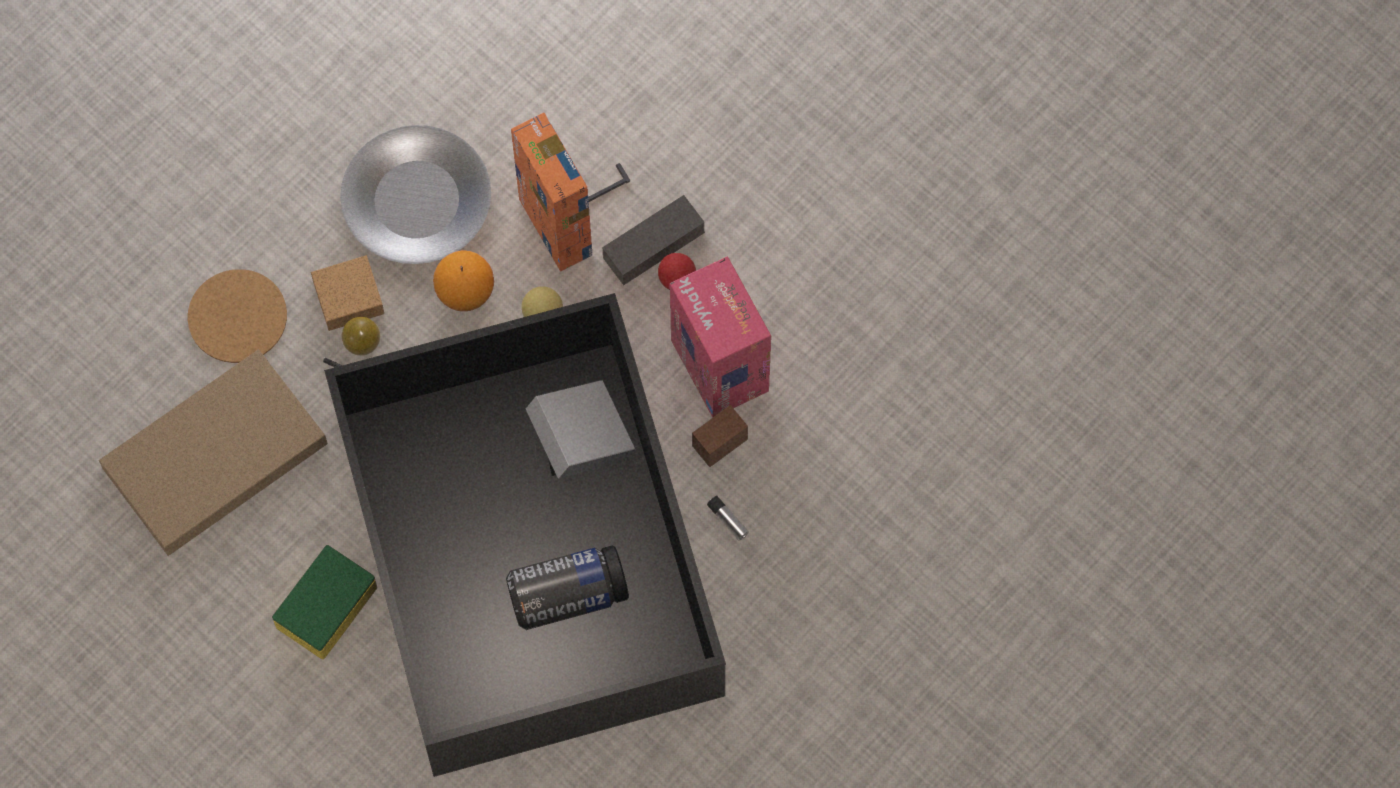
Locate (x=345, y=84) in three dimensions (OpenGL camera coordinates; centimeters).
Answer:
(-37.4, 32.7, -406.1)

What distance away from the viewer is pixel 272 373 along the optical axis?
3919mm

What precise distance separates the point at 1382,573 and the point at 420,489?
0.975 metres

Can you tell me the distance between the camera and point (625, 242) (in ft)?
13.014

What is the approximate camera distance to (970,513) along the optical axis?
153.38 inches

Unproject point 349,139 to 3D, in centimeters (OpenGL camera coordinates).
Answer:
(-36.8, 26.7, -404.0)

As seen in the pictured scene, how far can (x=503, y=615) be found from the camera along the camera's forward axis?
3.857 m

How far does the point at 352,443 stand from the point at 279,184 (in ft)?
1.193

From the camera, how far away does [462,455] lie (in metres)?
3.915

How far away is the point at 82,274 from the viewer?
398.8cm

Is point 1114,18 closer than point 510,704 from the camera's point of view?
No

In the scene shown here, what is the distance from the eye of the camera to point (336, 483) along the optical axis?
153.87 inches

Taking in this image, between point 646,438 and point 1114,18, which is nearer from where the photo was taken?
point 646,438

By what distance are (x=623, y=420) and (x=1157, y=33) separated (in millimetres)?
713

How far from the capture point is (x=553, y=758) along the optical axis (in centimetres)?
380.9

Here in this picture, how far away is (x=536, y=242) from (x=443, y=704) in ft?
1.656
